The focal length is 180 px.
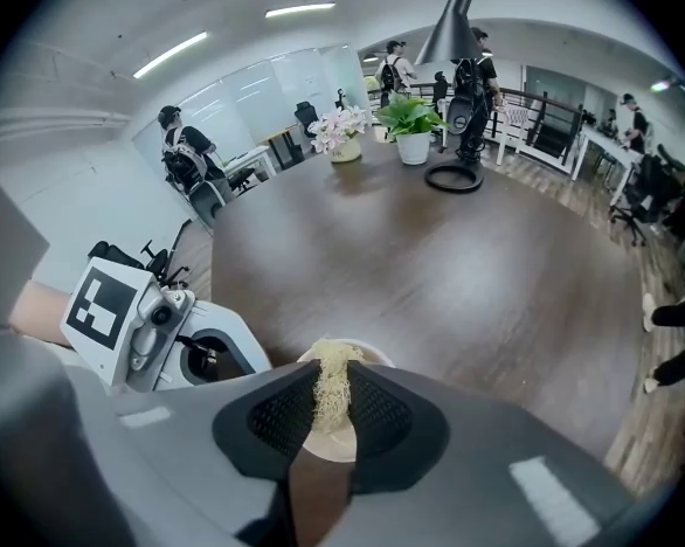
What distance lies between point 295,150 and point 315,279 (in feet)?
14.205

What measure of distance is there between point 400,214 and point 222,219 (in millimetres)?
643

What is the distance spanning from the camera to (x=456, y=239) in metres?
0.264

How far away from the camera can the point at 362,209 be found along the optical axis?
37.7 centimetres

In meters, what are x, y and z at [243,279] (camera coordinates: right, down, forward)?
(-0.201, 0.013, 0.332)

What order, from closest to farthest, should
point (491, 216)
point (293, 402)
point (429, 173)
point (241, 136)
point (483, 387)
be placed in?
point (293, 402)
point (483, 387)
point (491, 216)
point (429, 173)
point (241, 136)

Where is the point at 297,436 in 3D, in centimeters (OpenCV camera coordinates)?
(-2.5, 9.1, 7.6)

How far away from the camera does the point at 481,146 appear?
13.59 inches

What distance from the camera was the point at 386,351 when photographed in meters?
0.192

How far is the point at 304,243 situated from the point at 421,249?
220 millimetres

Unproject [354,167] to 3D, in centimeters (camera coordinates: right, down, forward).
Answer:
(4.2, -35.7, 54.7)

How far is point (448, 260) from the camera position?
0.245 metres

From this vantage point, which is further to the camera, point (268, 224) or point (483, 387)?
point (268, 224)

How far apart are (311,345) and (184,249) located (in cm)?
390.4

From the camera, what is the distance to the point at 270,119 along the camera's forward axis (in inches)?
122.98

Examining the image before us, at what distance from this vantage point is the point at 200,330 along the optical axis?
0.121 metres

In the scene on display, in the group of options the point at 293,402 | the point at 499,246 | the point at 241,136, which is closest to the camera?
the point at 293,402

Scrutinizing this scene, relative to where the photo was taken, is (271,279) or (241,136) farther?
(241,136)

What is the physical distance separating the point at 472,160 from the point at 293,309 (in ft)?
1.888

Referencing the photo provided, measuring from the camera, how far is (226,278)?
1.153ft

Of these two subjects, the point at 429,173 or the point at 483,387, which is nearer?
the point at 483,387

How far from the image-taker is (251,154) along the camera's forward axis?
169.0 centimetres

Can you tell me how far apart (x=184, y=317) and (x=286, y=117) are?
494.2 centimetres
